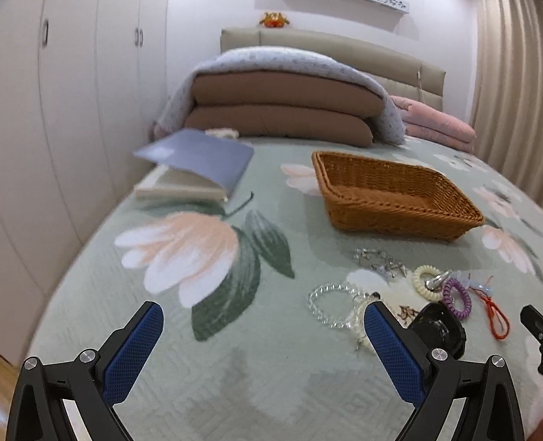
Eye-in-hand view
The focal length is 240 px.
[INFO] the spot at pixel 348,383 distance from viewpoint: 6.1 inches.
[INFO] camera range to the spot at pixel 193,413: 5.0 inches.
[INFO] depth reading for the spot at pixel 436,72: 56.3 inches.
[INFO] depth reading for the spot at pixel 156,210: 13.9 inches.
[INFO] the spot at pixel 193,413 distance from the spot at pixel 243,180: 15.2 inches.
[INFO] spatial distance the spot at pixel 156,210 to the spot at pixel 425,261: 16.1 inches.
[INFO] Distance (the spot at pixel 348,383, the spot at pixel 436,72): 93.3 inches.
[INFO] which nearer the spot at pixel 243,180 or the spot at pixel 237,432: The spot at pixel 237,432.
